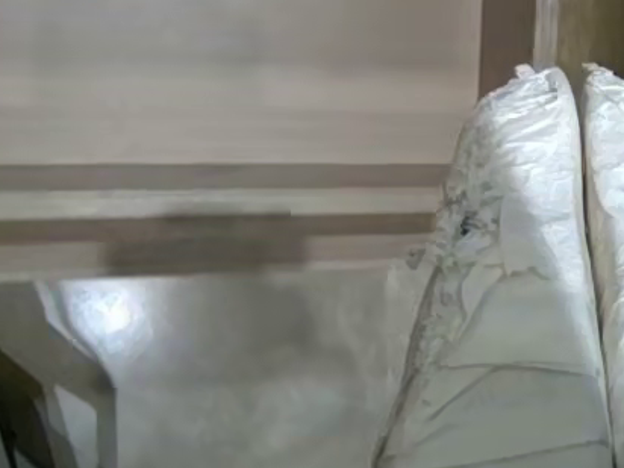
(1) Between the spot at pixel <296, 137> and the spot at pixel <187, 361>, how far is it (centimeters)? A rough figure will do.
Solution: Estimated: 37 cm.
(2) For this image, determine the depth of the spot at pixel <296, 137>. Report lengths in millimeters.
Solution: Around 783 mm.
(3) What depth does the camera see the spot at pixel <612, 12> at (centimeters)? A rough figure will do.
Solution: The camera is 81 cm from the spot at pixel <612, 12>.
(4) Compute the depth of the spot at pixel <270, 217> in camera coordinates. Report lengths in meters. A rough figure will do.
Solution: Roughly 0.64 m from the viewpoint.
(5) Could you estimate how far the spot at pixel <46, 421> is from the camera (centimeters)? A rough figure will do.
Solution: Depth: 105 cm.
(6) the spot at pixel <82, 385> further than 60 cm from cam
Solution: Yes.
